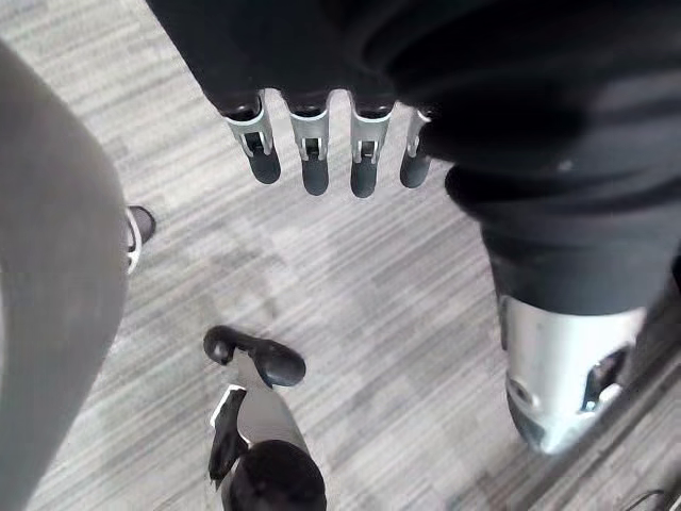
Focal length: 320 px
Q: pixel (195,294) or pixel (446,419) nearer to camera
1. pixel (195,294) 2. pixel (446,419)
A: 1. pixel (195,294)
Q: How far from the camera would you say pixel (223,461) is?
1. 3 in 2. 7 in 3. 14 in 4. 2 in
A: 3. 14 in
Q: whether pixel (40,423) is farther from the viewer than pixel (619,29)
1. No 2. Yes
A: 2. Yes
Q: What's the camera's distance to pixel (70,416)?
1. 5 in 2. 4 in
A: 1. 5 in
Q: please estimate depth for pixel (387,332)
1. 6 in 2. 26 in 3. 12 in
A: 2. 26 in
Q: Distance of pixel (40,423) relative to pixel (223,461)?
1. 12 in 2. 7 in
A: 1. 12 in
